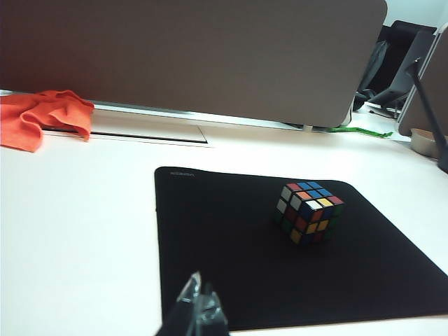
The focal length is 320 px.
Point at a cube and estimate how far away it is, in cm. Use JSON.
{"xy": [309, 211], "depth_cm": 37.9}
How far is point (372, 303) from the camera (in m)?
0.335
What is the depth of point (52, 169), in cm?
43.1
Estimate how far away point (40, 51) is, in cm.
58.5
